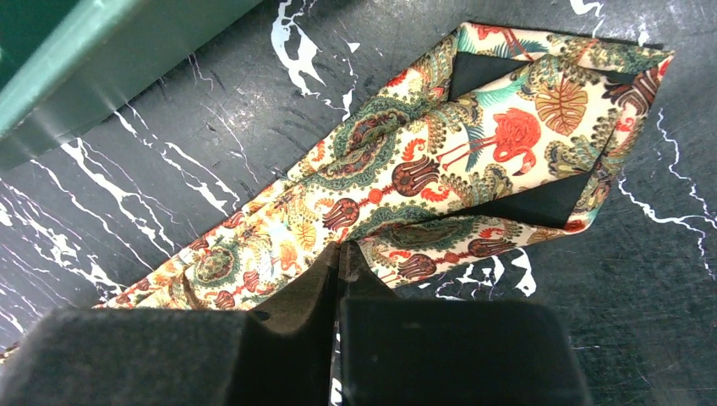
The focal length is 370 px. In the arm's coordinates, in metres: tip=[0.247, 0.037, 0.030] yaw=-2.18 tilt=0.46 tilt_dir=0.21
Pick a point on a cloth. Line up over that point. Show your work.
Cloth: pixel (426, 158)
Where the gripper would land: (356, 222)
Error right in the image ≈ 0.030 m
Error up in the image ≈ 0.043 m
Image right, in the arm's axes = (cos(yaw), sin(yaw)) = (cos(-2.18), sin(-2.18)) = (-0.572, -0.820)
Image up, in the arm's axes = (-sin(yaw), cos(yaw)) = (0.820, -0.572)
Move = error right × image right + error up × image up = 0.030 × (-0.572, -0.820) + 0.043 × (0.820, -0.572) = (0.018, -0.049) m
Target = tip + move = (0.247, 0.037) + (0.018, -0.049) = (0.265, -0.012) m
Distance to move = √(0.018² + (-0.049)²) = 0.052 m
Already lined up (within 0.02 m)? 0.052 ≥ 0.02, so no
